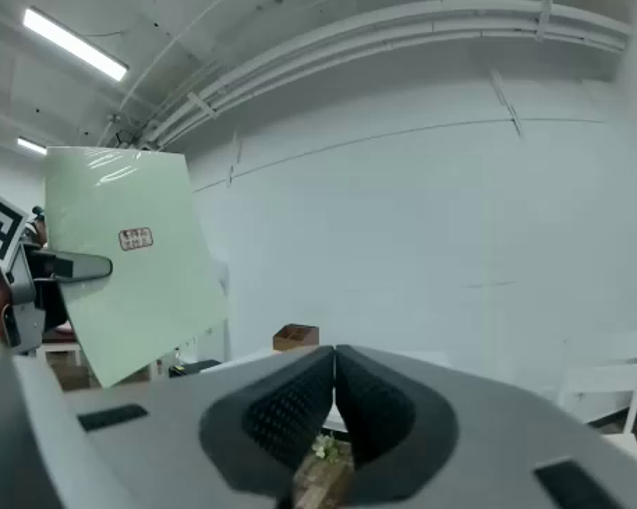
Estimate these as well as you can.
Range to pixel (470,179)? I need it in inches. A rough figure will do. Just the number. 41
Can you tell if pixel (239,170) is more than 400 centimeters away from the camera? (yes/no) no
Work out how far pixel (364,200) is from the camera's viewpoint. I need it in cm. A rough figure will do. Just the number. 134
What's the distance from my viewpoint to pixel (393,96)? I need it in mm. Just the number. 1327
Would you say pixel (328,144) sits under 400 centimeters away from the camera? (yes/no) yes
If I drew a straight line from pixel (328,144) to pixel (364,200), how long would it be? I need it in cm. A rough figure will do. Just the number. 58
